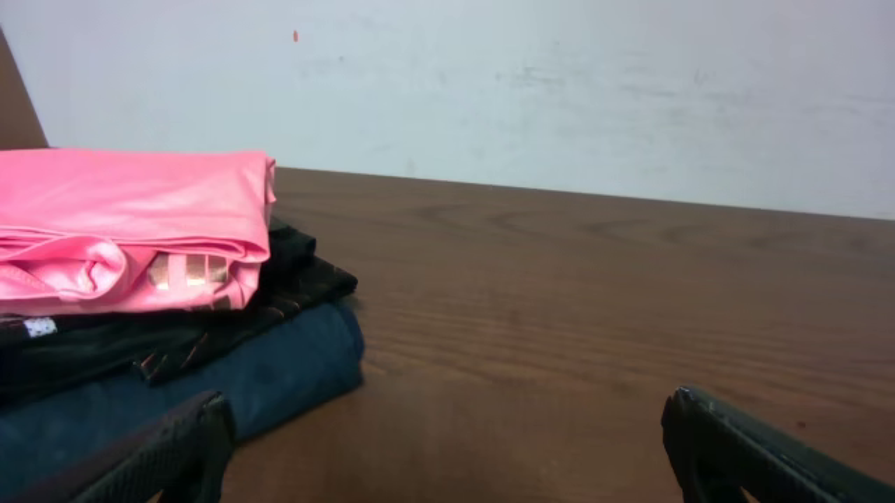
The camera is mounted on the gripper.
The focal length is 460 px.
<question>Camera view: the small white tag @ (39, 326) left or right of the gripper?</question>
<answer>left</answer>
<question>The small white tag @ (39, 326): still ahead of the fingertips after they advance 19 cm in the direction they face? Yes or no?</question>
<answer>No.</answer>
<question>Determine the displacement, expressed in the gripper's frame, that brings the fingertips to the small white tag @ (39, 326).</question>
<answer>Left 18.6 cm, down 4.7 cm, forward 9.7 cm.</answer>
